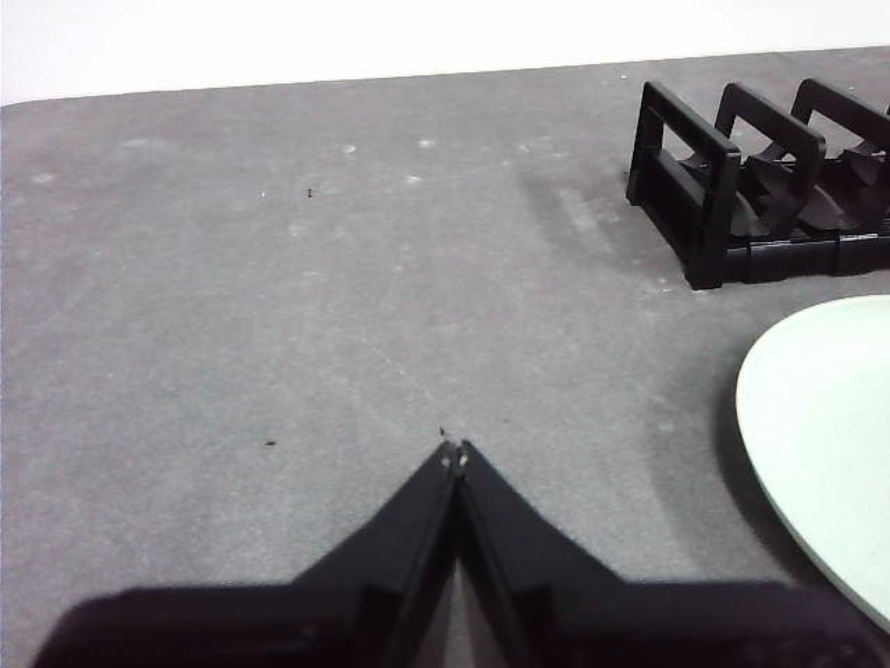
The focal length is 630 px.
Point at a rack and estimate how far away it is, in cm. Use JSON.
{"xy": [751, 183], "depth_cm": 38.1}
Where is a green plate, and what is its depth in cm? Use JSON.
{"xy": [828, 439], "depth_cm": 25.0}
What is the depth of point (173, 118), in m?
0.58
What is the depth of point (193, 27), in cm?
62.2
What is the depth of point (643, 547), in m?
0.22
